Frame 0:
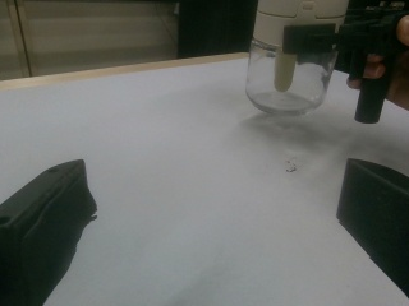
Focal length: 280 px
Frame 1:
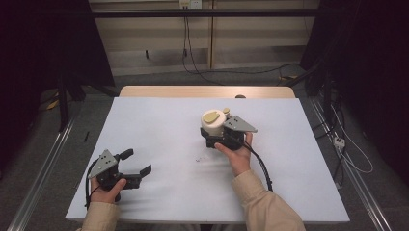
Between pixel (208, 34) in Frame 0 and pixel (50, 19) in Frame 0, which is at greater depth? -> pixel (208, 34) in Frame 0
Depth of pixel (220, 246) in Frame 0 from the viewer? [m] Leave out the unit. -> 0.185
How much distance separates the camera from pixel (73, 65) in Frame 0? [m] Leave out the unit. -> 1.432
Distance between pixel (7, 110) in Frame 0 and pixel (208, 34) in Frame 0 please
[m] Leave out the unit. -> 1.316
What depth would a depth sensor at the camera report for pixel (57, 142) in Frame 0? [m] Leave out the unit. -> 0.257
